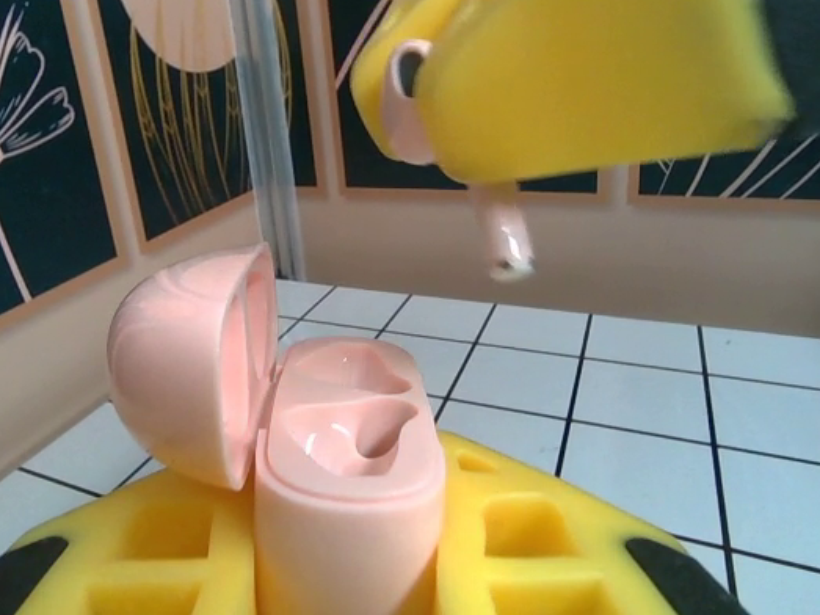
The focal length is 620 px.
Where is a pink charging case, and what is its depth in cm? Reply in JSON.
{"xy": [333, 424], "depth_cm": 7.0}
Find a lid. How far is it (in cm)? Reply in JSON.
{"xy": [193, 333], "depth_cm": 6.1}
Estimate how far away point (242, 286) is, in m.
0.07
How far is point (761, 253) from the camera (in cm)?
63.0
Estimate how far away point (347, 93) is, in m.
0.78
